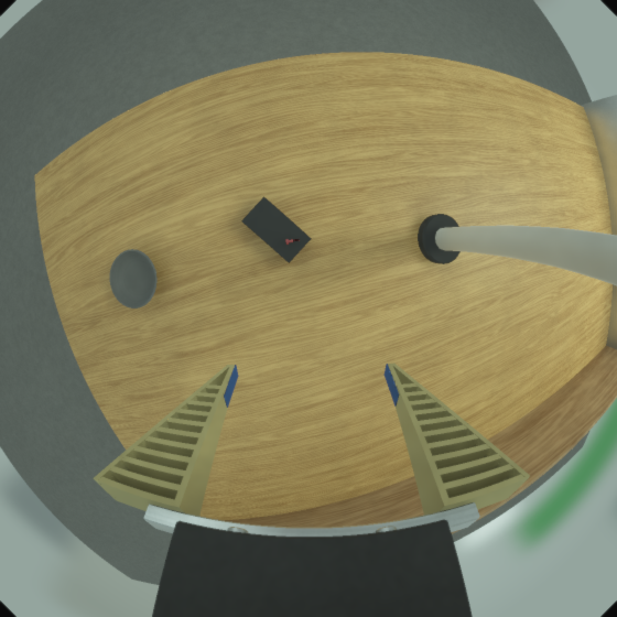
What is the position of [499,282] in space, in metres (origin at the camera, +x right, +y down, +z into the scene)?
(0.410, -0.055, 0.462)

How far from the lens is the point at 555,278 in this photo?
48.3 cm

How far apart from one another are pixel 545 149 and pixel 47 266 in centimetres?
121.8

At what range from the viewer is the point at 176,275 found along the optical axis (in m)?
0.40

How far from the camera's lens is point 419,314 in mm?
455

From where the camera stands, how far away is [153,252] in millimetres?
383

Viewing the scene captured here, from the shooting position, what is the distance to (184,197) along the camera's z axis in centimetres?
37.0

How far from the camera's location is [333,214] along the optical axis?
401mm

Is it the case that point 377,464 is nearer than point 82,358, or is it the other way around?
point 82,358

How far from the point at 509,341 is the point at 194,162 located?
29.49 inches

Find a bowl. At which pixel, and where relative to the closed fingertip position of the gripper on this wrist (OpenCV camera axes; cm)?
(133, 279), offset (-30.1, -7.9, 26.5)

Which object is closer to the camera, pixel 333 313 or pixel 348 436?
pixel 333 313

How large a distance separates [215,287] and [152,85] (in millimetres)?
1660

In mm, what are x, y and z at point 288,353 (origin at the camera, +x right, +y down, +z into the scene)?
(-35, 76, 445)

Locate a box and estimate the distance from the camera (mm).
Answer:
[275, 229], 377 mm

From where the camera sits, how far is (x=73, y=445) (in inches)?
57.52

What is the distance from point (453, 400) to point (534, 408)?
410 millimetres

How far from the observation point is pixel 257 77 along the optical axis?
0.33m

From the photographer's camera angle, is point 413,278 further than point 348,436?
No
